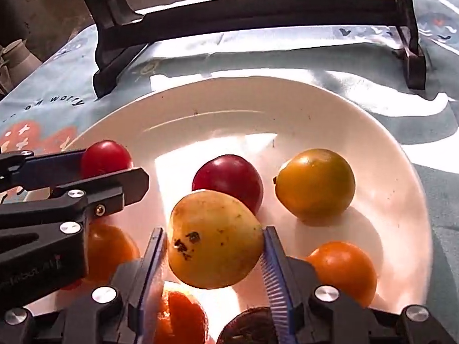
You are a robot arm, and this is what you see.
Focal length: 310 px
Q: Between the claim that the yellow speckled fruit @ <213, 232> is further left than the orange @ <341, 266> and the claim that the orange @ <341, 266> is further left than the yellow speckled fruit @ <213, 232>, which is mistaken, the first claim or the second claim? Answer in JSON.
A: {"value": "the second claim"}
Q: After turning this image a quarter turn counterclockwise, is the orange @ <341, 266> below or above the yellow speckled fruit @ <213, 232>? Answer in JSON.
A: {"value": "above"}
